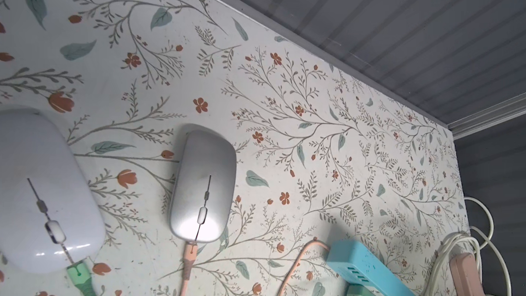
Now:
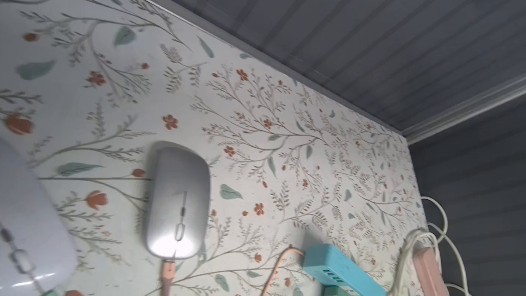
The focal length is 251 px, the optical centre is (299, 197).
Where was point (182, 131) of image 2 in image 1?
[212, 115]
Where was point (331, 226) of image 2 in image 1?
[360, 221]
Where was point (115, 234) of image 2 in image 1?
[142, 212]
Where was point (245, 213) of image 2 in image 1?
[270, 201]
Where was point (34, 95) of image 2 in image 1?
[76, 75]
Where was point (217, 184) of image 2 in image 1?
[244, 170]
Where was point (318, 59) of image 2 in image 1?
[358, 43]
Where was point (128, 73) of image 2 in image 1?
[163, 55]
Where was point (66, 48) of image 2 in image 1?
[106, 29]
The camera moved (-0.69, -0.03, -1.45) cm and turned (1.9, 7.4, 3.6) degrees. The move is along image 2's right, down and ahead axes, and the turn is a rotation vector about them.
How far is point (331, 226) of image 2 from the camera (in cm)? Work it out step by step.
Same point in image 1: (360, 221)
Lens distortion: small
With the camera's turn undone = (360, 221) rotated by (-1.9, -7.4, -3.6) degrees = (328, 226)
Disparity in x = 328 - 331 = -3 px, too small to triangulate
Depth by eye ≈ 43.5 cm
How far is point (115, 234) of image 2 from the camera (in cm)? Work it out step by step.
Same point in image 1: (142, 212)
Lens distortion: small
With the camera's turn undone = (142, 212) rotated by (-1.9, -7.4, -3.6) degrees = (94, 234)
Disparity in x = 94 - 115 = -21 px
Pixels from centre = 94 - 299 = -205 px
Depth = (focal length × move right - pixels from centre × move ahead) / disparity = (251 × (-0.69) - (-205) × (-1.45)) / (-21) = (-173.19 - 297.25) / (-21) = -470.44 / (-21) = 22.4 cm
